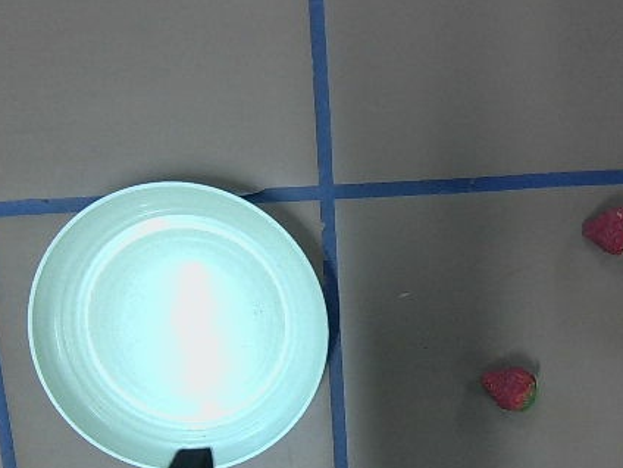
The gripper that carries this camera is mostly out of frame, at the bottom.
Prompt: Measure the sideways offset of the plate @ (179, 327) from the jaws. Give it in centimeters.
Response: 14.9 centimeters to the left.

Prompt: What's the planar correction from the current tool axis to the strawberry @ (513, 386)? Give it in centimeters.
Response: 8.0 centimeters to the right and 8.5 centimeters down.

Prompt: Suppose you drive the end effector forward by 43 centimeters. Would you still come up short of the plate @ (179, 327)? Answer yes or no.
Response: No.

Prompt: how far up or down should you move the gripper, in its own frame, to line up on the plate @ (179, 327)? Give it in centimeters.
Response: 4.6 centimeters down.

